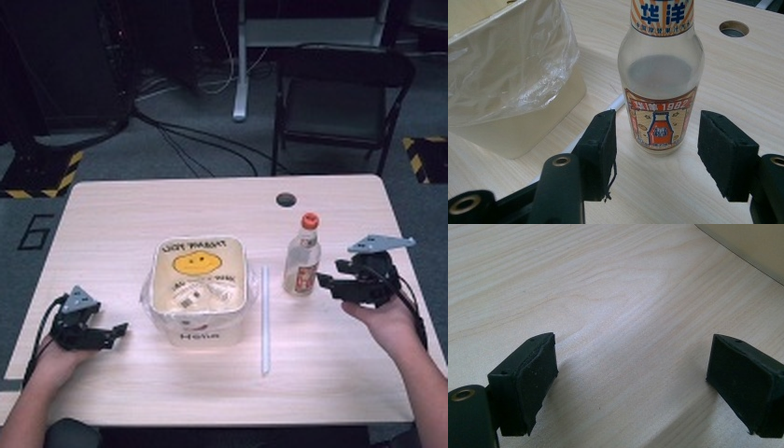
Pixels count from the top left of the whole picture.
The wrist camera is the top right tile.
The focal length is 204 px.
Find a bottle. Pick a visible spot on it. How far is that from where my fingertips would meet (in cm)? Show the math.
Where the fingertips would meet: pixel (656, 123), depth ≈ 11.2 cm
Bottle: pixel (660, 88), depth ≈ 13.4 cm
Forward = object depth − fingertip depth = 13.4 − 11.2 = 2.2 cm
Right of the fingertips ≈ 0.5 cm
Down from the fingertips ≈ -2.2 cm
Distance = √(forward² + right² + down²) = √(2.2² + 0.5² + (-2.2)²) = 3.2 cm
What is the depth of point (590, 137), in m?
0.076
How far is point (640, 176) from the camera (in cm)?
21.7
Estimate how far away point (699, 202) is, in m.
0.198
